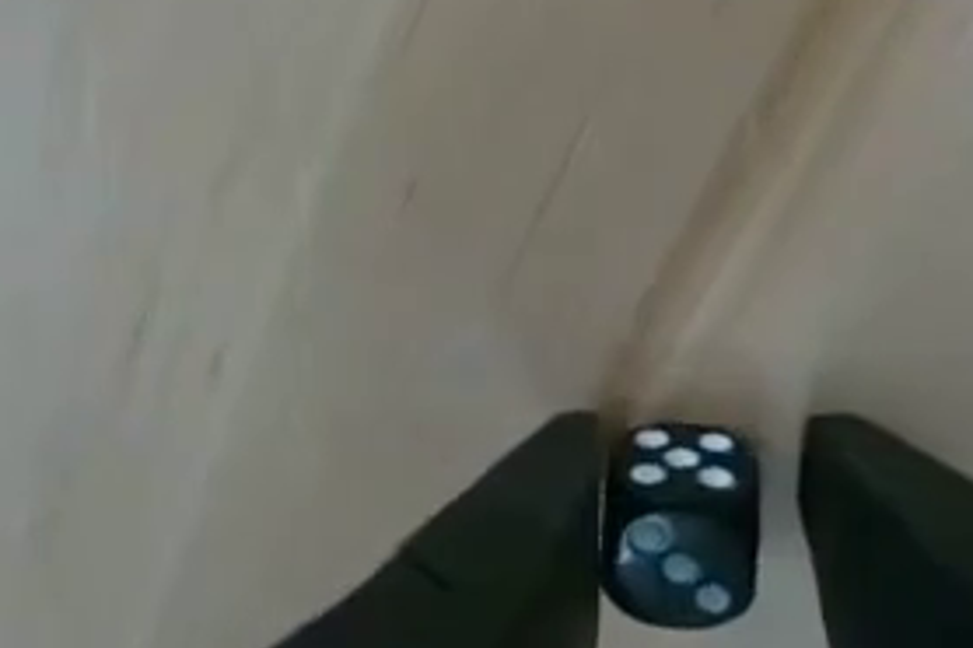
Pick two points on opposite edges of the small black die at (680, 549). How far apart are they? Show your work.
Real size ≈ 1.8 cm
Endpoints: (680, 425), (680, 628)
Size in pixels = 628 - 425 = 203 px
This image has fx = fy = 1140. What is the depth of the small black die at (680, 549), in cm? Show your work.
Depth = focal length · real size / size in pixels = 1140 · 1.8 / 203 = 10.1 cm
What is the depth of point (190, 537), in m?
0.119
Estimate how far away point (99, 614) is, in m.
0.125
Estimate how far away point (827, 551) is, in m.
0.099
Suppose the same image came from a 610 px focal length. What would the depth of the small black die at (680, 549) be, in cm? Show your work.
Depth = focal length · real size / size in pixels = 610 · 1.8 / 203 = 5.4 cm
